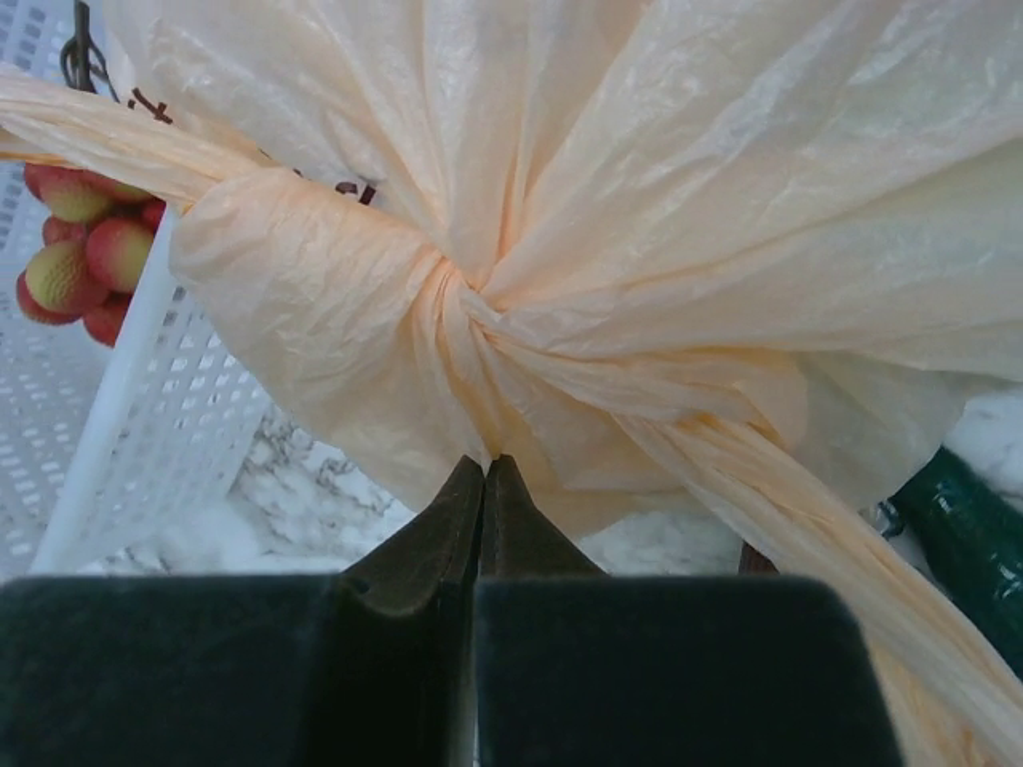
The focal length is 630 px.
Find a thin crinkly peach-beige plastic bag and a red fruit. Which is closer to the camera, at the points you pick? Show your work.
Thin crinkly peach-beige plastic bag: pixel (680, 254), depth ~ 11.2 cm
Red fruit: pixel (119, 243), depth ~ 31.1 cm
Depths: 11.2 < 31.1
Closer to the camera: thin crinkly peach-beige plastic bag
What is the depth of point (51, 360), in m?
0.454
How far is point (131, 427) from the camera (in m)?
0.228
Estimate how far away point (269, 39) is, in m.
0.129
